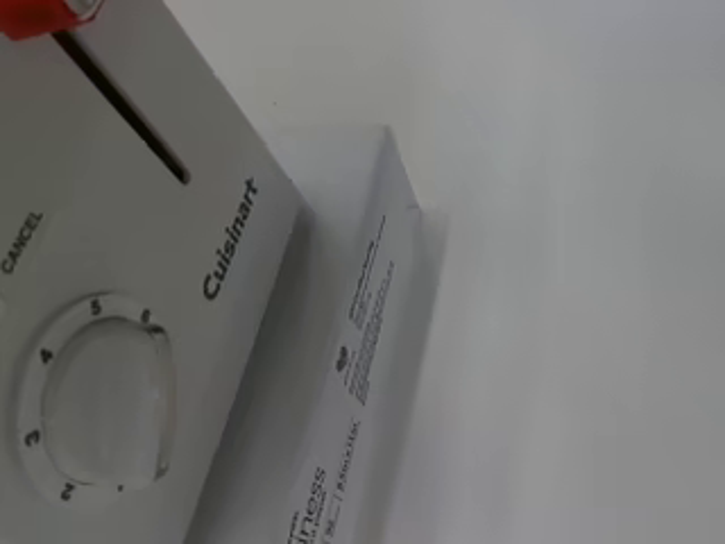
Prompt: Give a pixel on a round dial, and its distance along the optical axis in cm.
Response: (96, 409), 16.3 cm

